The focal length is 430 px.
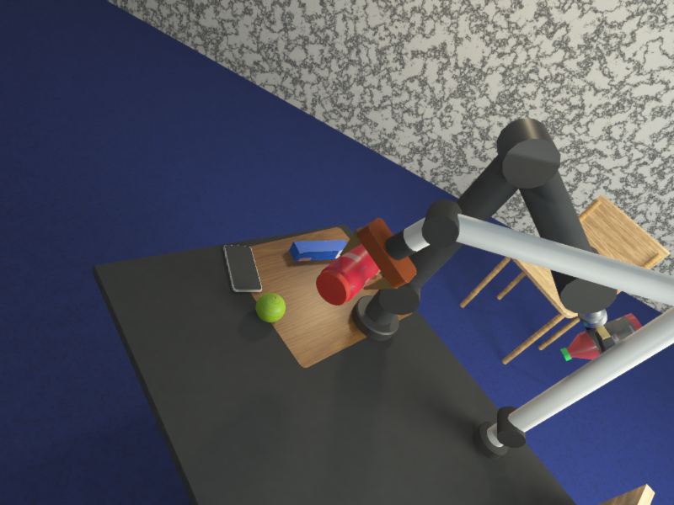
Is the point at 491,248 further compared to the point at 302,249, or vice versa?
the point at 302,249

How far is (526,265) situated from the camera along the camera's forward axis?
217.8cm

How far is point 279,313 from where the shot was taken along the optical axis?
1001 millimetres

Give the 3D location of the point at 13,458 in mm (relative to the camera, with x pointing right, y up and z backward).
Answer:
(-865, -550, -1148)

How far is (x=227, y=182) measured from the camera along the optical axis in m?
2.378

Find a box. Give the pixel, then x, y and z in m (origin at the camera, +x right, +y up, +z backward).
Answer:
[317,250], at (-0.057, 0.006, -1.236)

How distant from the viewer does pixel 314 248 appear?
1.236m

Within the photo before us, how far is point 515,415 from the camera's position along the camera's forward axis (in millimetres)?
971

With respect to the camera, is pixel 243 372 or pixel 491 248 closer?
pixel 491 248

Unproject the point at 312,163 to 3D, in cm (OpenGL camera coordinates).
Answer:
(-16.3, 60.5, -292.4)

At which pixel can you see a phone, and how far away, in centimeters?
(242, 268), 110.4 centimeters

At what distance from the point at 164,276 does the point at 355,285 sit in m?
0.458

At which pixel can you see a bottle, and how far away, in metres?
(590,342), 1.054 metres

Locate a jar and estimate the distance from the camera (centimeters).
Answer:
(346, 276), 85.3 centimeters

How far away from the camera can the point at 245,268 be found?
1.109 m

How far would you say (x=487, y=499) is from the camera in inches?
37.31

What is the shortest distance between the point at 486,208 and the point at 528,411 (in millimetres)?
459

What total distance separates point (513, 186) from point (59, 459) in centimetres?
136.2

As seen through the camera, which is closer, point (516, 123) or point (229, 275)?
point (516, 123)

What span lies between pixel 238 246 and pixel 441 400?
66.5 cm

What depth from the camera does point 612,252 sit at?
220.6cm
